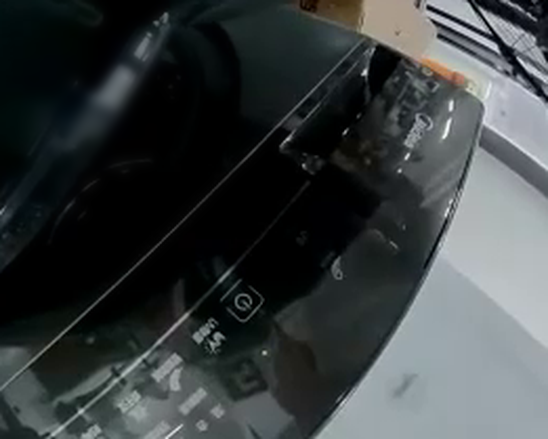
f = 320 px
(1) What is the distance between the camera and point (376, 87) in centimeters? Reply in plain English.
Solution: It's roughly 27.5 cm from the lens.
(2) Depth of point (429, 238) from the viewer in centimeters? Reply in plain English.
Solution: Roughly 21.5 cm.
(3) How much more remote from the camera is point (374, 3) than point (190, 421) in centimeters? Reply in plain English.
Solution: I'd say 89.8 cm.
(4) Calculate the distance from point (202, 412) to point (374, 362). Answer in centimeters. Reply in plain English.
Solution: Around 9.5 cm, point to point.
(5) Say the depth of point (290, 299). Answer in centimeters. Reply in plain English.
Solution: Point (290, 299) sits about 18.4 cm away.
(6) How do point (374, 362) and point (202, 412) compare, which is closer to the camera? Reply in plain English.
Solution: Point (202, 412) is in front.
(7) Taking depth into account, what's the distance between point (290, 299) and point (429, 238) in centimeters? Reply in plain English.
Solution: Around 10.0 cm, point to point.
